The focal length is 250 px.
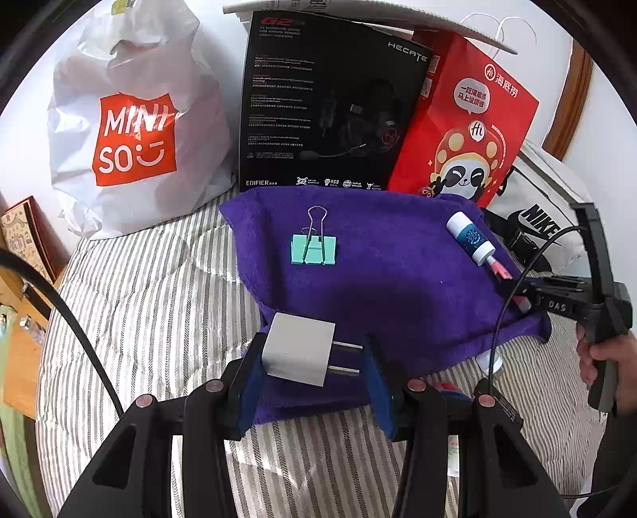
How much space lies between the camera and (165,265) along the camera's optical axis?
0.209m

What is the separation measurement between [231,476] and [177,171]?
25.1cm

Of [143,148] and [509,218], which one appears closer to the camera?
[143,148]

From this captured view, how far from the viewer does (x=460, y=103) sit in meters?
0.214

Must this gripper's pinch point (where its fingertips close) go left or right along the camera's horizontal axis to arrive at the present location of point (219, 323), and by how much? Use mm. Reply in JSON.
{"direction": "left", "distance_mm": 77}

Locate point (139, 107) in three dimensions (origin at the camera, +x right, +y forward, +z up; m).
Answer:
(-0.135, 0.117, 0.131)

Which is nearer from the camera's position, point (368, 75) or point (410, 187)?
point (368, 75)

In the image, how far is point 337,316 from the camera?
0.201 meters

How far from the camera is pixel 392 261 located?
0.253 m

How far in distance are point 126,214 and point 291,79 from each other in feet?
0.728

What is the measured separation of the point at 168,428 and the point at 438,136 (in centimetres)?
37.3

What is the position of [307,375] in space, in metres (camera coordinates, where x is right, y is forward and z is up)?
(-0.003, 0.101, -0.043)

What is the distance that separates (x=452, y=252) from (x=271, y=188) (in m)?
0.241

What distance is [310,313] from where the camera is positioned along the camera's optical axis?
0.199 m

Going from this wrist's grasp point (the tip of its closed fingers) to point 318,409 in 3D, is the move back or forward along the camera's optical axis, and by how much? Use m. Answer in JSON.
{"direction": "forward", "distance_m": 0.024}

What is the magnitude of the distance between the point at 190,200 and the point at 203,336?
15.5cm

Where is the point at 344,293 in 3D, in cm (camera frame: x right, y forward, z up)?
(2.7, 21.8, -1.5)

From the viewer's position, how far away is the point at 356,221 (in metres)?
0.281

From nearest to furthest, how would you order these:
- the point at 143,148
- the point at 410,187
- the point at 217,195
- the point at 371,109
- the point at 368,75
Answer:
the point at 143,148 → the point at 368,75 → the point at 371,109 → the point at 217,195 → the point at 410,187

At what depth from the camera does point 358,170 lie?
301 mm

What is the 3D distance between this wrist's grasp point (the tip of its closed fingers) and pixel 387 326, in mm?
98

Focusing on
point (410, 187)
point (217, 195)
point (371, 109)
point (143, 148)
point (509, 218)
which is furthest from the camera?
point (509, 218)

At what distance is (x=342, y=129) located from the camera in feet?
0.823

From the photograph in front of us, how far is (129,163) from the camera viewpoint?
0.480 feet

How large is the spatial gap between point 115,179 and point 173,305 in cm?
12.9

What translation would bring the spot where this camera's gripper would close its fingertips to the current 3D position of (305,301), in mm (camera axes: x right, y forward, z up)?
(-7, 75, 14)

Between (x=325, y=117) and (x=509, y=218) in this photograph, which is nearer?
(x=325, y=117)
